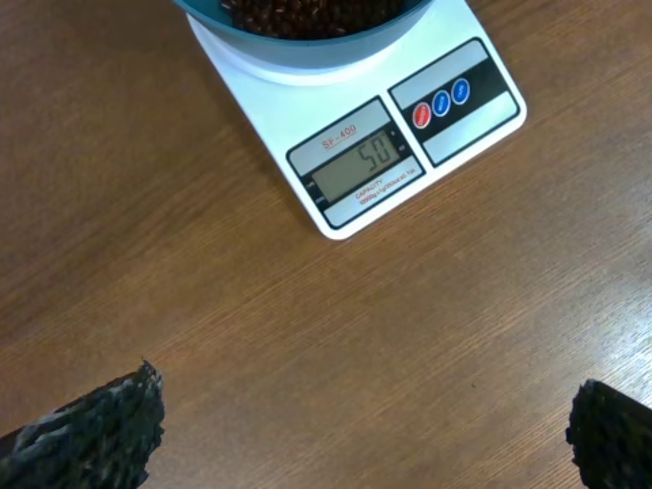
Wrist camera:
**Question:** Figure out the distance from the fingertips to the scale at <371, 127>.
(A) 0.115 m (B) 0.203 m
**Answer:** (B)

